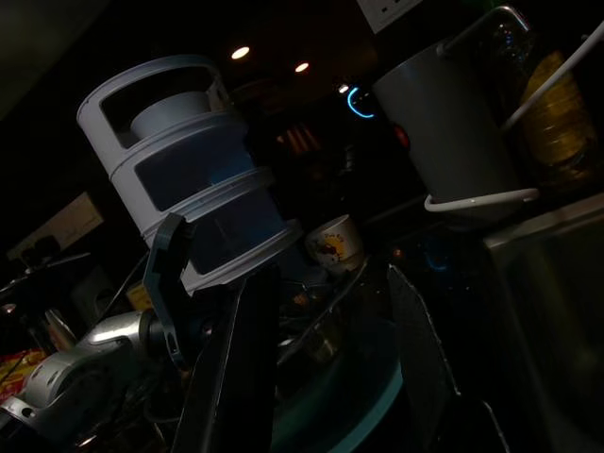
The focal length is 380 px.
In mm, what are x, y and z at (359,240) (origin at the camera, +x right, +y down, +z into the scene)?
(99, 34, 635)

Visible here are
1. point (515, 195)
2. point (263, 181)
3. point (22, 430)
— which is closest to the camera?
point (22, 430)

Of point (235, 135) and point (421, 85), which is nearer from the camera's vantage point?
point (421, 85)

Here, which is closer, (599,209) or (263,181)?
(599,209)

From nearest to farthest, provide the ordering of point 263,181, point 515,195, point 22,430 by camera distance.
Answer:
point 22,430 < point 515,195 < point 263,181

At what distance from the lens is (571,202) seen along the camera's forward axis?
0.475 metres

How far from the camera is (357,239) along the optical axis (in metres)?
0.632

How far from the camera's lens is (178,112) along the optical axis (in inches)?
22.48

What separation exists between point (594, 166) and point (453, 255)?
0.203m

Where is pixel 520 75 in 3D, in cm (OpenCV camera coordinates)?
(29.3, -19.0, 50.6)

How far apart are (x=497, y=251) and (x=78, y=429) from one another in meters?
0.476

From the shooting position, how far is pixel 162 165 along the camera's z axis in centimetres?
55.4

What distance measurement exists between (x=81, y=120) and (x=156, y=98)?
106 millimetres

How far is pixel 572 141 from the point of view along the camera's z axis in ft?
1.635

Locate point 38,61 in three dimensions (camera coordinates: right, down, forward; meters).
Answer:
(-0.524, -0.317, 0.776)

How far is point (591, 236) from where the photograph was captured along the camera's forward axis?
0.447 meters

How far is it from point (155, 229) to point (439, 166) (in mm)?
408

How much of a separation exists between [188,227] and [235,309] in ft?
0.783

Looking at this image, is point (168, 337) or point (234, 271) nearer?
point (168, 337)

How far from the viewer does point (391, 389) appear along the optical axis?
0.252 m

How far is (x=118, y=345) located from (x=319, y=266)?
1.247ft

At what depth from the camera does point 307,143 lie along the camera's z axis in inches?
28.14

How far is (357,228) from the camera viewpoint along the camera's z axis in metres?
0.684
